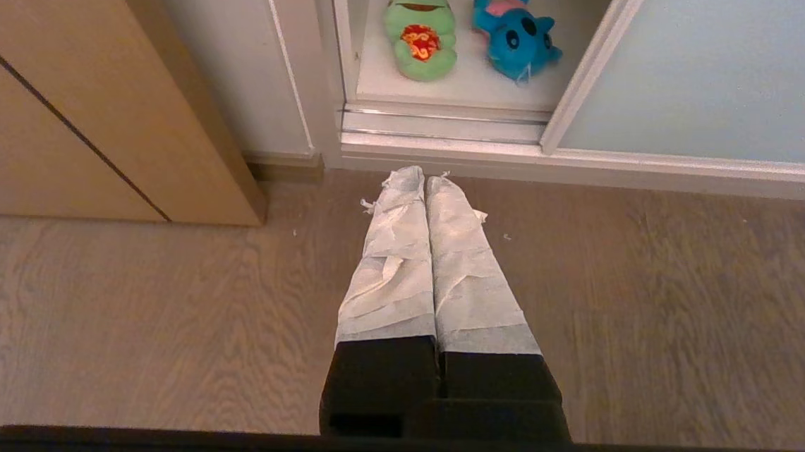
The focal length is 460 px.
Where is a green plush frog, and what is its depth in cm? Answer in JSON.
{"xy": [418, 19], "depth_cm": 76.8}
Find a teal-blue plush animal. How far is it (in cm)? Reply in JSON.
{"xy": [521, 51], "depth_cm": 73.5}
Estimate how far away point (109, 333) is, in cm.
69.9
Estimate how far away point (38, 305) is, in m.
0.719
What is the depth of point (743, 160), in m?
0.728
